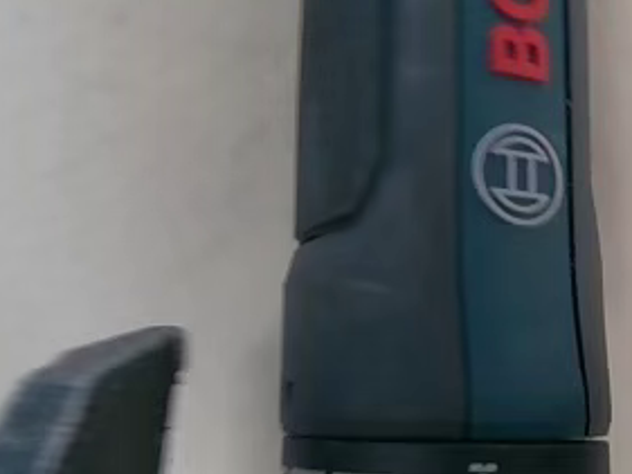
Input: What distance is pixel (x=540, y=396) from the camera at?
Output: 9.1 cm.
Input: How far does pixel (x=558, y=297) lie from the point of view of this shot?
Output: 9.2 cm.
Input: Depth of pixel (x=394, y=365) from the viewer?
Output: 9.3 cm.
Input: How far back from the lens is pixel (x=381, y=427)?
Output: 9.2 cm.
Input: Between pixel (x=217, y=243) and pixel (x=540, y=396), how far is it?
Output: 5.3 cm.
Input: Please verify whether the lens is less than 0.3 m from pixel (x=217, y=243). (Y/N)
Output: Y.
